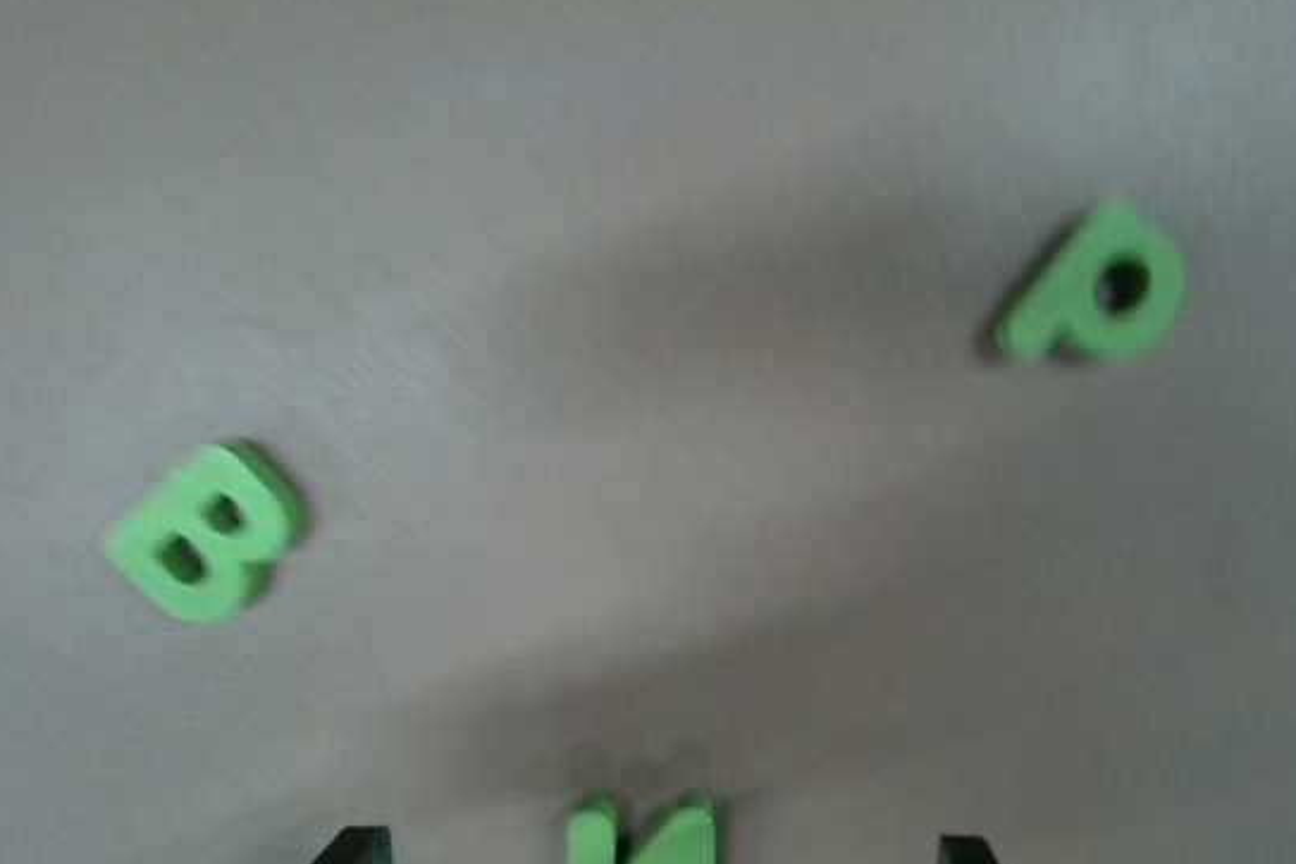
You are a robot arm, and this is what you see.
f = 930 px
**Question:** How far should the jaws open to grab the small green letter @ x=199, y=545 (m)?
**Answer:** Approximately 0.033 m.

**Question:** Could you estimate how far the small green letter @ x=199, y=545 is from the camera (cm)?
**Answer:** Approximately 16.9 cm.

